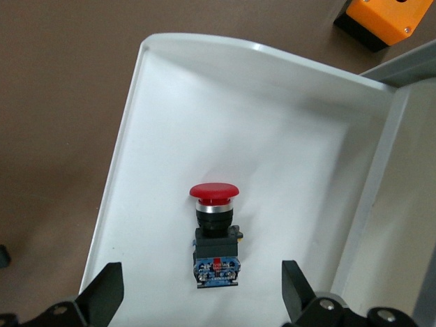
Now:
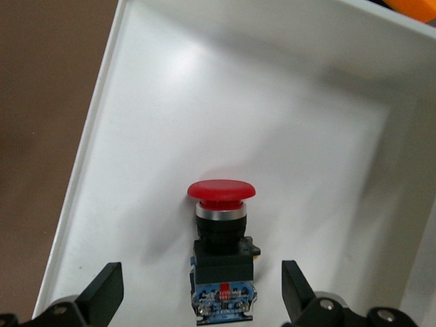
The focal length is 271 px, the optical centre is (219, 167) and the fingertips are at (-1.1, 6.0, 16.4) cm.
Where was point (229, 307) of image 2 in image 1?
[221, 275]
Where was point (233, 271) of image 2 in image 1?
[223, 249]
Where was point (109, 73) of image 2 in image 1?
[132, 105]
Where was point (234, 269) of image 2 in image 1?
[224, 248]
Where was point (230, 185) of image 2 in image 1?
[220, 187]
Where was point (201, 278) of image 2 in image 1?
[200, 254]
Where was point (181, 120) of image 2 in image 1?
[185, 139]
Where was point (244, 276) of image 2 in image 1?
[231, 253]
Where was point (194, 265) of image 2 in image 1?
[195, 245]
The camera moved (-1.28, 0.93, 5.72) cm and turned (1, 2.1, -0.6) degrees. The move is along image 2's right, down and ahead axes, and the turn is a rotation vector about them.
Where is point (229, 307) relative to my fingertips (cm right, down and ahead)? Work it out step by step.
In image 1: (221, 275)
Lens distortion: small
With the camera's turn undone = (221, 275) rotated by (-1, -2.1, 0.6) degrees = (210, 281)
Parallax in y = 281 - 307 = -26 px
Pixels from centre = 281 - 167 = 114 px
Depth = (focal length × move down - pixels from centre × move ahead) / parallax = (271 × 0.93 - 114 × 5.72) / (-26) = (252.03 - 652.08) / (-26) = -400.05 / (-26) = 15.4 cm
Right of the camera = (x - centre x) × depth / focal length = (229 - 219) × 15.4 / 271 = 0.6 cm
Down from the camera = (y - centre y) × depth / focal length = (307 - 167) × 15.4 / 271 = 8.0 cm
Offset = (right, down, depth) - fingertips = (0.6, 8.0, 15.4) - (-1.1, 6.0, 16.4) = (1.7, 2.0, -1.0) cm
Between the fingers? no
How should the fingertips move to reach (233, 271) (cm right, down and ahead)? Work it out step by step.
In image 1: (223, 249)
Lens distortion: small
With the camera's turn undone = (223, 249) rotated by (-1, -2.1, 0.6) degrees = (212, 254)
Parallax in x = 212 - 233 = -21 px
Pixels from centre = 212 - 219 = -7 px
Depth = (focal length × move right - pixels from centre × move ahead) / parallax = (271 × (-1.28) - (-7) × 5.72) / (-21) = (-346.88 - (-40.04)) / (-21) = -306.84 / (-21) = 14.6 cm
Right of the camera = (x - centre x) × depth / focal length = (233 - 219) × 14.6 / 271 = 0.8 cm
Down from the camera = (y - centre y) × depth / focal length = (271 - 167) × 14.6 / 271 = 5.6 cm
Offset = (right, down, depth) - fingertips = (0.8, 5.6, 14.6) - (-1.1, 6.0, 16.4) = (1.9, -0.4, -1.8) cm
Between the fingers? yes
